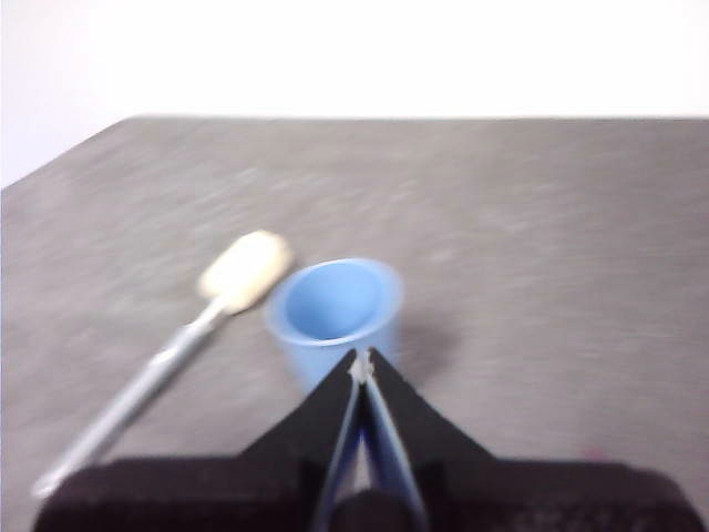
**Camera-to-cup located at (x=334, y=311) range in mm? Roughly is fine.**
363

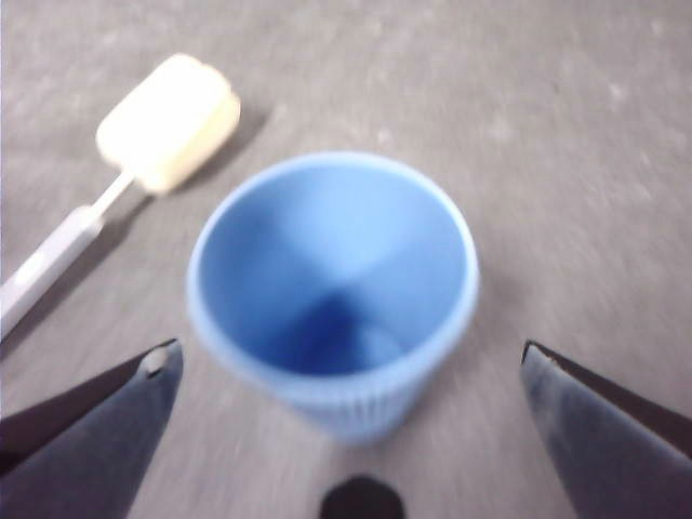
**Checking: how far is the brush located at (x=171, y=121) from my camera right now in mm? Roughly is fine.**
267

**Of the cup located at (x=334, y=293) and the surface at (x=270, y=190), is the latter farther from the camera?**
No.

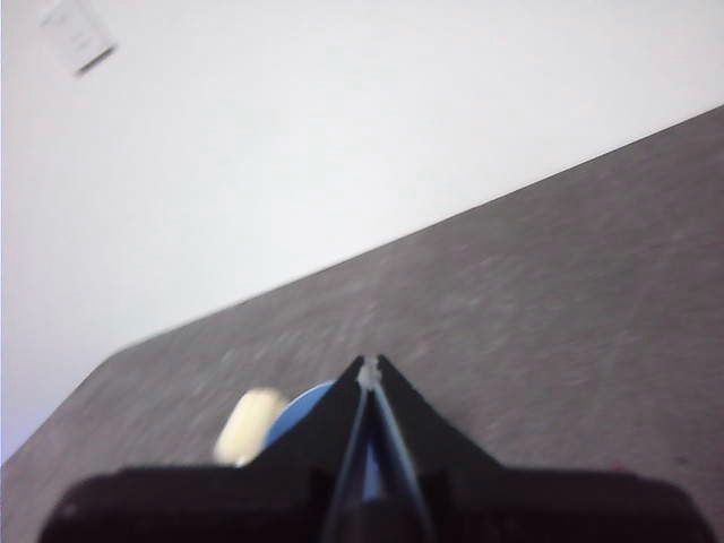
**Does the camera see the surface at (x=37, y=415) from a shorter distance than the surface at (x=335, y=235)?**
No.

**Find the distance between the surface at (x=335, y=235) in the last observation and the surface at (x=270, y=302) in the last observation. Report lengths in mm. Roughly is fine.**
164

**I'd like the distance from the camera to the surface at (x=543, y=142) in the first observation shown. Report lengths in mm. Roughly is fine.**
655

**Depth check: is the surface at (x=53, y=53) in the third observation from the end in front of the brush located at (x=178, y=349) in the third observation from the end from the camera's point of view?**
No.

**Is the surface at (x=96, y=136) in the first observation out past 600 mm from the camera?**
Yes.

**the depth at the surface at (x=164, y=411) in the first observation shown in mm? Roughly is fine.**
411

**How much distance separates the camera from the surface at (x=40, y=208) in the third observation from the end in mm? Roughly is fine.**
744

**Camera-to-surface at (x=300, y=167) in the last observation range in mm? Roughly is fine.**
795

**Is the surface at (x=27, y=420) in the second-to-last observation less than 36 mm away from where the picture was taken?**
No.

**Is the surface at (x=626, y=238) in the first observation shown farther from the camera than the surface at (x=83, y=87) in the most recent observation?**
No.

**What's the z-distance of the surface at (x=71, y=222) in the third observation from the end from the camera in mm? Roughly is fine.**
697

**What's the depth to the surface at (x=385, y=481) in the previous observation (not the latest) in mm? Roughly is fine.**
203

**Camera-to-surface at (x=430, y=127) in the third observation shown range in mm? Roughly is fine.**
731

